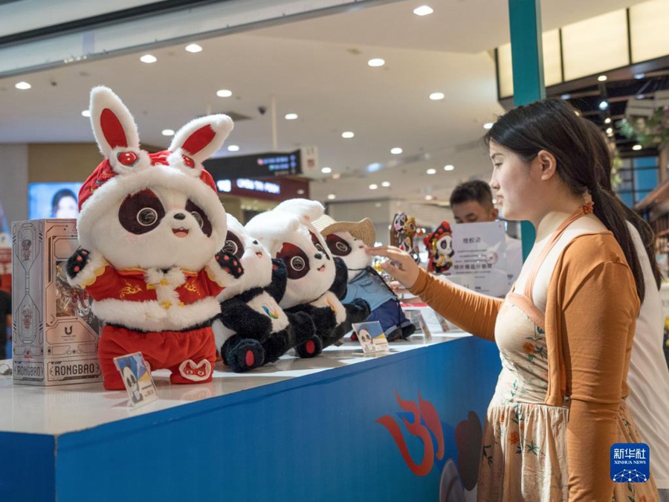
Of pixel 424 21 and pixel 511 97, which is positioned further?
pixel 511 97

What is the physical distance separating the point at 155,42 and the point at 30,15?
0.53m

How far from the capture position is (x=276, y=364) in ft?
4.87

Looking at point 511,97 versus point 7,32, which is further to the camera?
point 511,97

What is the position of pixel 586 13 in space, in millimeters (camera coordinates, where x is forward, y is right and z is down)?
(5090, 1884, -1776)

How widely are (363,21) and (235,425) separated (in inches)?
179

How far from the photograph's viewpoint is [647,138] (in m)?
7.17

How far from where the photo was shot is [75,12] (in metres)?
2.63

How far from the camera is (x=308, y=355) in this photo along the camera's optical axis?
161cm

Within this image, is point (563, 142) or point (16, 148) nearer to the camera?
point (563, 142)

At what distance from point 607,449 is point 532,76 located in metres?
1.60

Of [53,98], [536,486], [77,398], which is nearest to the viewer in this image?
[77,398]

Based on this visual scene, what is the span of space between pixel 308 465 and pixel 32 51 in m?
2.35

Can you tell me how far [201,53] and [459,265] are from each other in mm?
4084

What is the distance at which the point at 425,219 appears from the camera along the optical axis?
4.65m

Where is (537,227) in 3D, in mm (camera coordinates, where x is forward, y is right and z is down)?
(1393, 417, -49)

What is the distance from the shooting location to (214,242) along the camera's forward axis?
1301mm

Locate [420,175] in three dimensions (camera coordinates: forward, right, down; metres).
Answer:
(13.99, 1.77, -1.55)

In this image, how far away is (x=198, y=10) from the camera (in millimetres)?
2482

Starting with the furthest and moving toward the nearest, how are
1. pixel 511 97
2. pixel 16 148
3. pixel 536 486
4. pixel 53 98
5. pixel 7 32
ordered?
1. pixel 16 148
2. pixel 53 98
3. pixel 511 97
4. pixel 7 32
5. pixel 536 486

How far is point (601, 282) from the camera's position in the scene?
3.73 ft

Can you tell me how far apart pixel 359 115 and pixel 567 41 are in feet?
11.1

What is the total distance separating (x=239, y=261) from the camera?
55.2 inches
